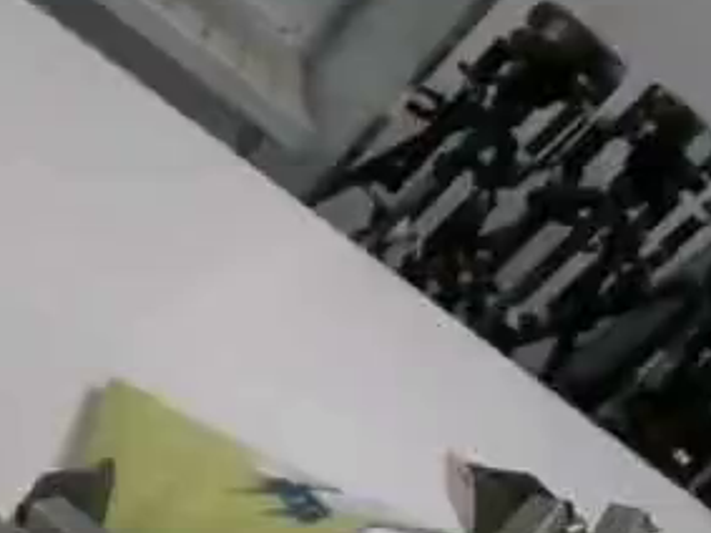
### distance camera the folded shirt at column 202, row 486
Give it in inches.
~12.3 inches

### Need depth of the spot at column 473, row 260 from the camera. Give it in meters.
~1.373 meters

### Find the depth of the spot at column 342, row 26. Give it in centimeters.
~132.5 centimeters

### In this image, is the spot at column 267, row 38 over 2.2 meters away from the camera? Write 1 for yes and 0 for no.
0

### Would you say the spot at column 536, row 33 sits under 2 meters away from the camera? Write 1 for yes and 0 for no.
1

